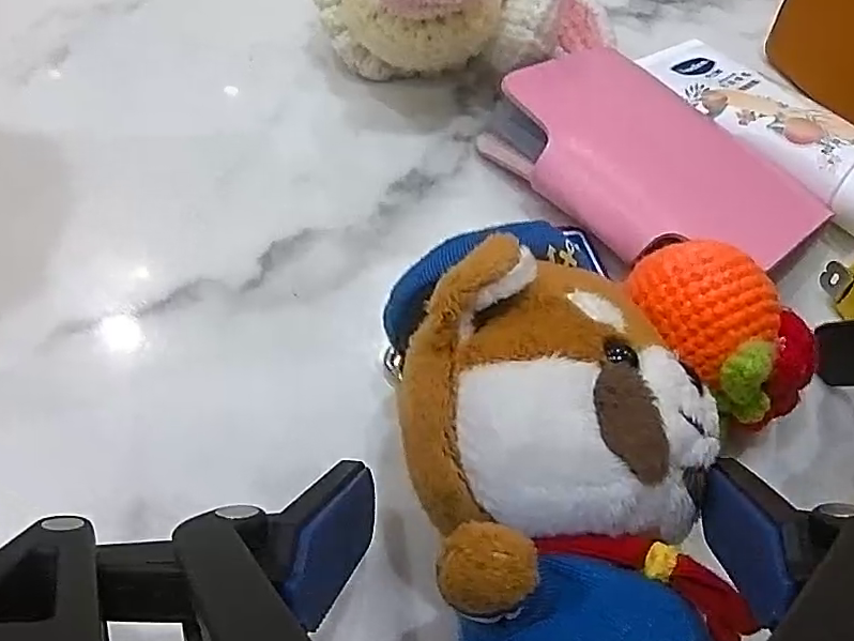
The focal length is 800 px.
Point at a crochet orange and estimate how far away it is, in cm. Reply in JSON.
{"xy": [702, 307], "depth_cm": 17.9}
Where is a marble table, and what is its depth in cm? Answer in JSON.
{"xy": [111, 104], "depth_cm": 23.5}
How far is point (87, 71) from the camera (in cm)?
24.2
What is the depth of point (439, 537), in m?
0.171
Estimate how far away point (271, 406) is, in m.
0.183
